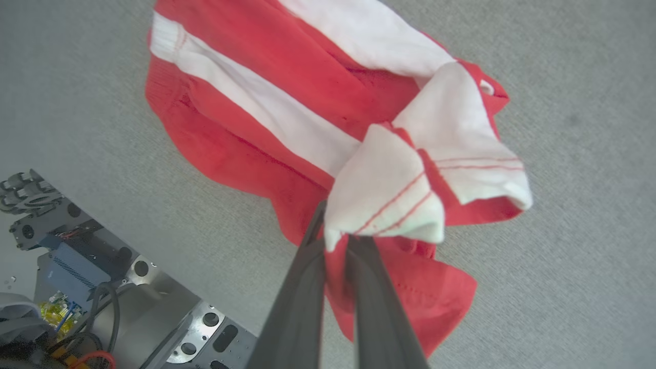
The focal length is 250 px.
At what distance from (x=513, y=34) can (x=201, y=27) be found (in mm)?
186

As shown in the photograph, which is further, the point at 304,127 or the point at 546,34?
the point at 546,34

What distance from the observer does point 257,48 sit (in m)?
0.12

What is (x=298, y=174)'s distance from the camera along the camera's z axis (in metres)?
0.15

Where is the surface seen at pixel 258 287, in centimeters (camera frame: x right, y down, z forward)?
(-5.3, 7.9, 19.2)

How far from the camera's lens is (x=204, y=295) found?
0.21 meters

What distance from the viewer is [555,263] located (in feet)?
0.57

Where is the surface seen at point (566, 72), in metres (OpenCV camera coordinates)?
(0.156, -0.073, 0.161)

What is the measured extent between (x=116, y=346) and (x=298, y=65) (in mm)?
385

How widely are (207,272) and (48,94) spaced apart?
0.578 ft

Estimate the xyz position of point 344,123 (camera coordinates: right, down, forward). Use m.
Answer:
(0.009, -0.032, 0.135)

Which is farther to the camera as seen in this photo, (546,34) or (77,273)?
(77,273)

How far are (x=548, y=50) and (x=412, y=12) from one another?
93 mm

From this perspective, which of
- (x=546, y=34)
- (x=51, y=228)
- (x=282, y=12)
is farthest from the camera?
(x=51, y=228)

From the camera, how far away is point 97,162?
18.5cm

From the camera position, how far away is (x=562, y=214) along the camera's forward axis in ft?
0.56

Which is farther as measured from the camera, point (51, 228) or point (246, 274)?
point (51, 228)

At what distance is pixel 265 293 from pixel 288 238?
0.06m

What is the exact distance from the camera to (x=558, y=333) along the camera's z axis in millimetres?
183

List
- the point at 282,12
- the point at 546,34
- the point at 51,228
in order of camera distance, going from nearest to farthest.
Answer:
the point at 282,12, the point at 546,34, the point at 51,228

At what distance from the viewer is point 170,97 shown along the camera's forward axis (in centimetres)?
14.9

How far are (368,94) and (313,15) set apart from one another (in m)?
0.05

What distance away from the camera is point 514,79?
160 millimetres
